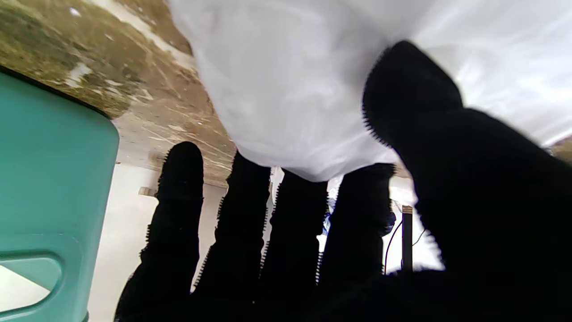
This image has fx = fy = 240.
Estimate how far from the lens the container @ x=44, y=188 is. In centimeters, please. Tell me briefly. The container @ x=44, y=188 has a depth from the camera of 13.5 centimeters.
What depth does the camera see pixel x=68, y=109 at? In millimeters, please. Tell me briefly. Pixel x=68, y=109 has a depth from the camera of 151 millimeters.
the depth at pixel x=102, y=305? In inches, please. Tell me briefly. The range from the camera to pixel x=102, y=305 is 19.1 inches.
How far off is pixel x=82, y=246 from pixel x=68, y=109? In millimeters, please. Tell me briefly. The straight-line distance between pixel x=68, y=109 and pixel x=82, y=246 is 87 millimeters.
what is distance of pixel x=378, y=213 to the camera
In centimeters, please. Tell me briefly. From where the picture was taken, pixel x=378, y=213 is about 9.4 centimeters away.
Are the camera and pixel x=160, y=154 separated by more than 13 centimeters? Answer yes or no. yes
